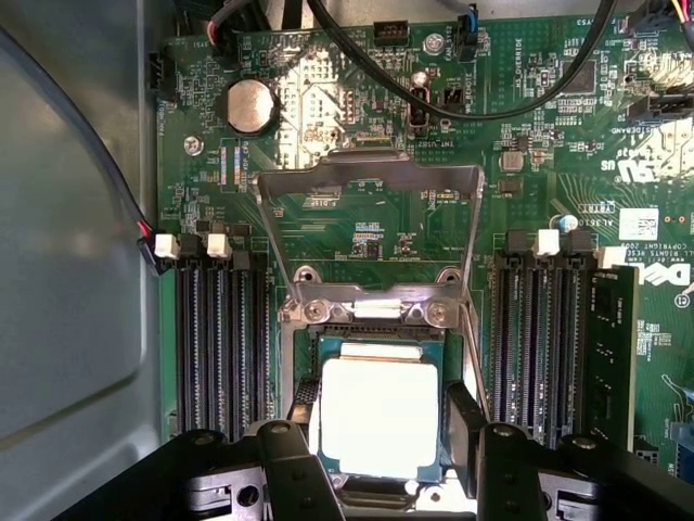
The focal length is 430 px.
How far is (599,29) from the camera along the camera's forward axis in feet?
0.447

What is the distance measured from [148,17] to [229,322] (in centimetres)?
12.4

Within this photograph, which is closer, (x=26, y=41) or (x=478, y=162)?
(x=26, y=41)

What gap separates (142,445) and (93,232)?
0.090 metres

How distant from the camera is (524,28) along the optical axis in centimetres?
15.4

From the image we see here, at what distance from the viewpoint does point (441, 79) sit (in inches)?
6.25

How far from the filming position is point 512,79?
0.156 m

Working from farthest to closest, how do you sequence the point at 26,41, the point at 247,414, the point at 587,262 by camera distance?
1. the point at 247,414
2. the point at 587,262
3. the point at 26,41

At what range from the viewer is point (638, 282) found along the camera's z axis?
0.125 m

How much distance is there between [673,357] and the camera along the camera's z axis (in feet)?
0.505

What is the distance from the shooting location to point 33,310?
11.9cm

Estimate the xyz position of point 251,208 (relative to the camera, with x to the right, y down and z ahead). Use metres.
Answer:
(-0.038, -0.022, 0.170)

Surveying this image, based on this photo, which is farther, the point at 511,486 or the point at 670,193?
the point at 670,193

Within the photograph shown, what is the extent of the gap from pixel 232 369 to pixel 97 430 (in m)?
0.050

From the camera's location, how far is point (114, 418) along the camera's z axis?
154 millimetres

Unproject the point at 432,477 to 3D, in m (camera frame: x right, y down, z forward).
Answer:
(0.031, 0.076, 0.152)

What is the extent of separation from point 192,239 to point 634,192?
16.1 centimetres

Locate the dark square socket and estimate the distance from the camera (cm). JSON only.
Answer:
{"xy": [369, 329], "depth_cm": 16.2}
